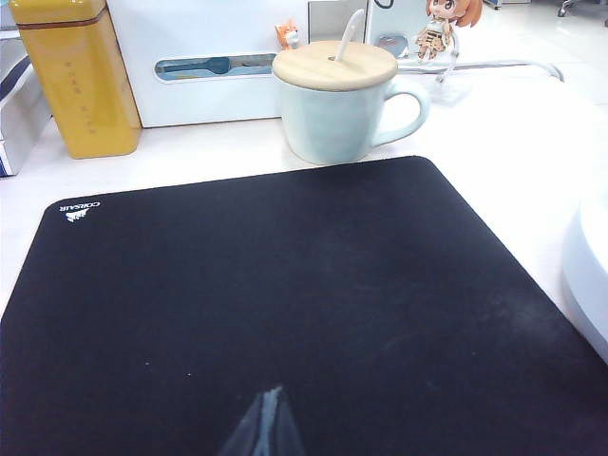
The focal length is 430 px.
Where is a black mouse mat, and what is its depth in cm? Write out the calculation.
Pixel: (256, 286)
Opposite edges: (7, 306), (555, 306)
Size in pixels = 555 - 7 = 548 px
True size ≈ 32.7 cm
Distance from the camera = focal length × true size / size in pixels = 430 × 32.7 / 548 = 25.7 cm
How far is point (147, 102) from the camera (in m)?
0.423
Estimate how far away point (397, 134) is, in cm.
38.1
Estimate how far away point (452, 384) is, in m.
0.218
